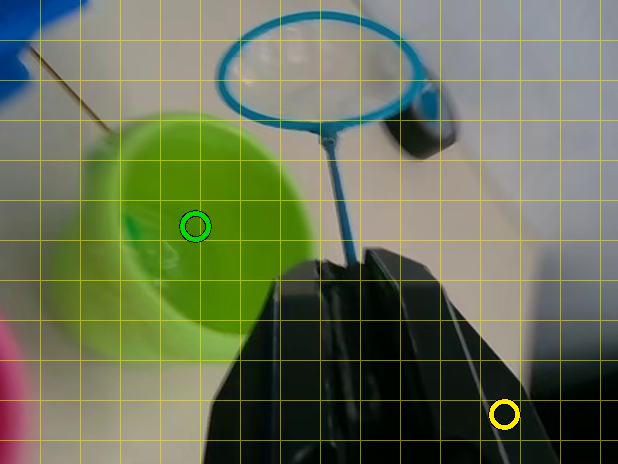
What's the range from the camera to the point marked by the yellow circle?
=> About 6 centimeters.
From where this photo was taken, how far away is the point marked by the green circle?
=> Maybe 27 centimeters.
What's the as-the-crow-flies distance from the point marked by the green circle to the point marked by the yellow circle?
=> Around 22 centimeters.
